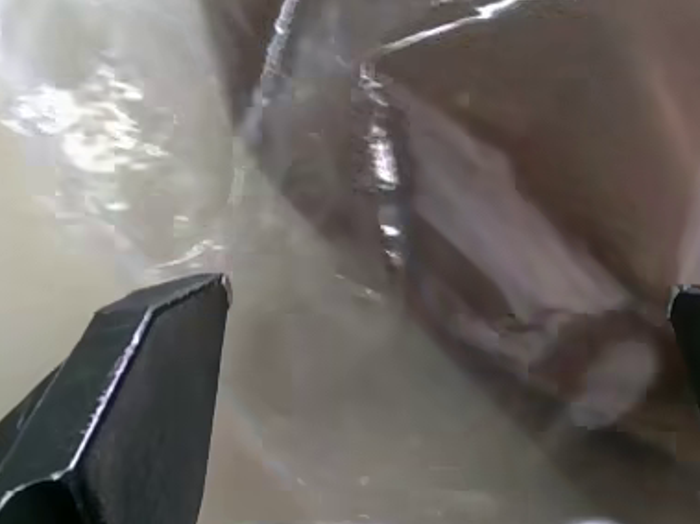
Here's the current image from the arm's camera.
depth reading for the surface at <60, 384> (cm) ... 6.8
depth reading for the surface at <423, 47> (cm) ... 11.3
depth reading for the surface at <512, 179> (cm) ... 11.1
